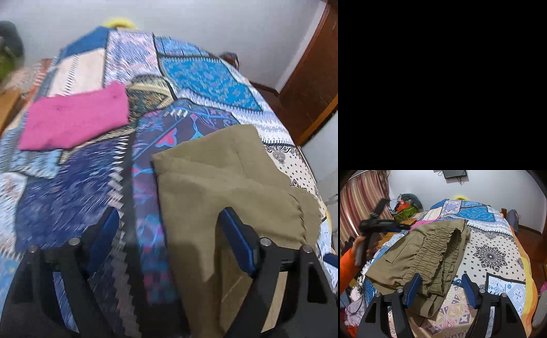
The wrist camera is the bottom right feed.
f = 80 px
distance from camera to the bedspread seen at x=488, y=254 (centimeters)? Answer in a sentence.
It's 20.0 centimeters away.

Distance of the point at x=402, y=212 from the lens (centimeters)? Answer in a sentence.
The camera is 133.0 centimeters from the point at x=402, y=212.

What's nearer the camera in this picture, the point at x=441, y=267 or the point at x=407, y=256? Tell me briefly.
The point at x=441, y=267, it seems.

